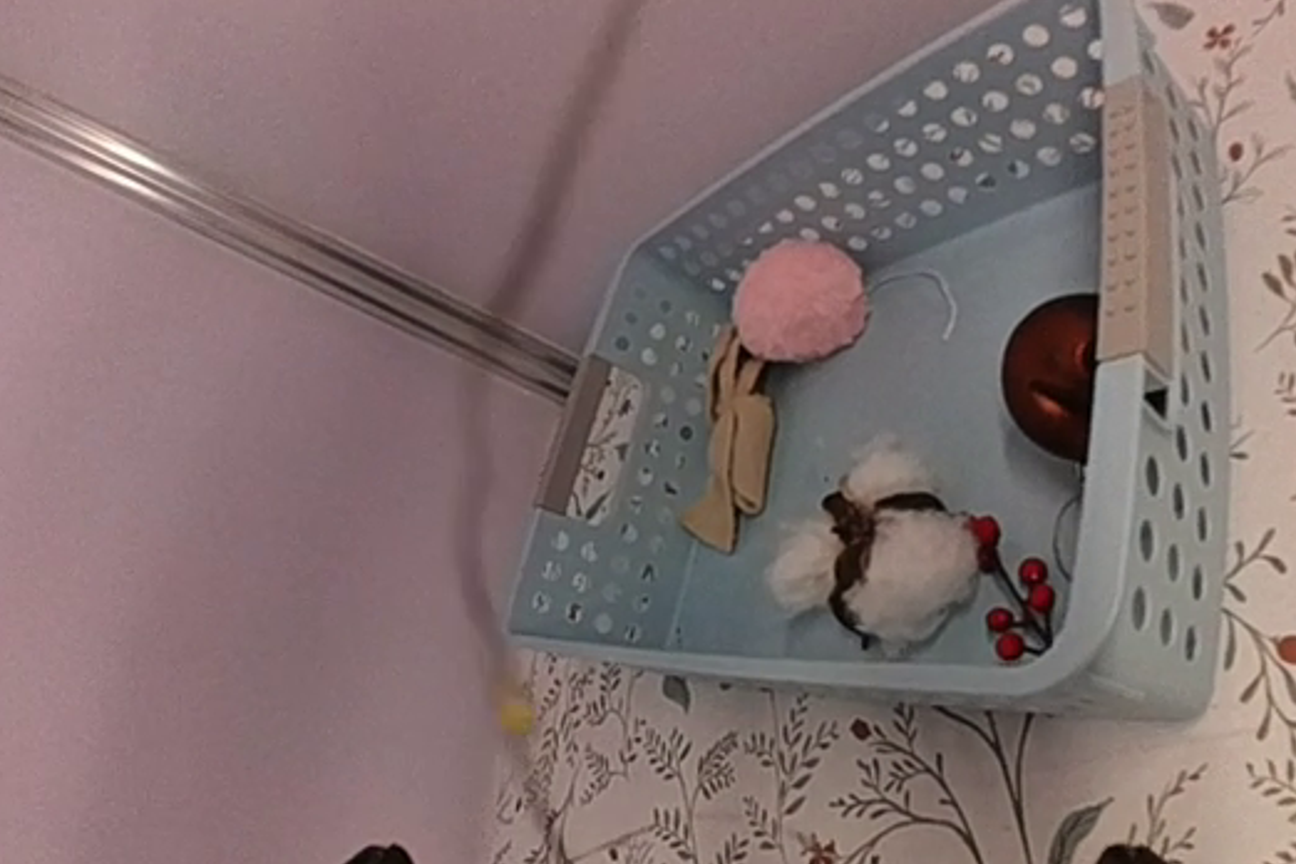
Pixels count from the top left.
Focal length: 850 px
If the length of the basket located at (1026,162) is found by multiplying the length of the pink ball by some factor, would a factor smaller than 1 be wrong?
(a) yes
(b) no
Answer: a
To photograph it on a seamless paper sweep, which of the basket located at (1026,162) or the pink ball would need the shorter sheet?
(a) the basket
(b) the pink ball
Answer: b
